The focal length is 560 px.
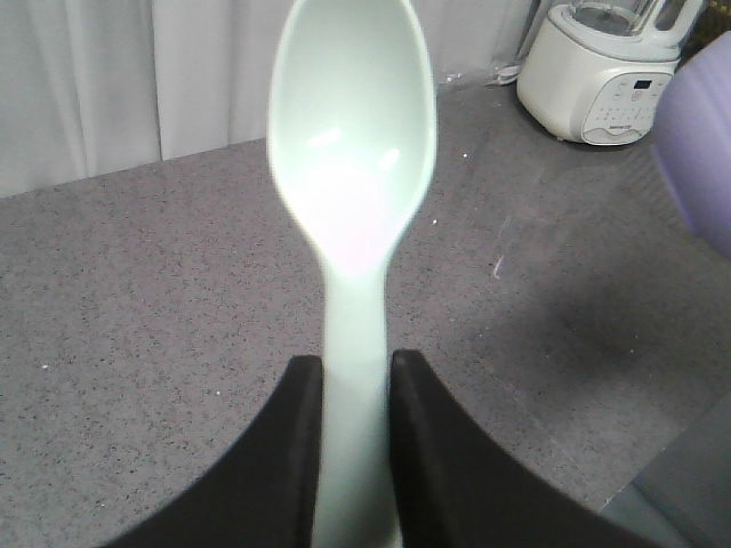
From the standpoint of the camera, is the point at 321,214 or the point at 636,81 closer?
the point at 321,214

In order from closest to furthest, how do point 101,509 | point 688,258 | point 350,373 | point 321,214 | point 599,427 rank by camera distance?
1. point 350,373
2. point 321,214
3. point 101,509
4. point 599,427
5. point 688,258

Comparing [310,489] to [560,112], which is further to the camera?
[560,112]

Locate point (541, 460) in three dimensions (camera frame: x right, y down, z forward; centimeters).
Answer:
(17.9, 19.9, 53.4)

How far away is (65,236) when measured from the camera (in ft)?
2.126

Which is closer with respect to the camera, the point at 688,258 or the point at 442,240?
the point at 442,240

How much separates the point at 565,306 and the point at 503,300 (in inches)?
3.14

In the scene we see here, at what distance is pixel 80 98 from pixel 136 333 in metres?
0.286

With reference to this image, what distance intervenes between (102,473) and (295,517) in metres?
0.474

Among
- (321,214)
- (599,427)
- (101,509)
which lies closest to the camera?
(321,214)

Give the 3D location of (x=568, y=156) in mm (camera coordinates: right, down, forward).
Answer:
(359, -152, 940)

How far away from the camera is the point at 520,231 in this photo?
0.779 metres

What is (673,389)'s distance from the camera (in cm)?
62.0

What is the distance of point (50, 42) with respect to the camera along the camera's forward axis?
2.007 ft

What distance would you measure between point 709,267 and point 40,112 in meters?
0.878

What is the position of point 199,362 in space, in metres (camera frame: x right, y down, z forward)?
(-0.149, 0.112, 0.557)

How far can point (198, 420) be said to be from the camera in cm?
51.3

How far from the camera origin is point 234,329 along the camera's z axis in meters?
0.592

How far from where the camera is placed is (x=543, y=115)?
953 mm

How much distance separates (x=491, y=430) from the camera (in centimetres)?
54.8

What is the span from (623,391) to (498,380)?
5.45 inches

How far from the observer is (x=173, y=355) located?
558 millimetres

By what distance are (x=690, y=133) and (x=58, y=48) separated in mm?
610
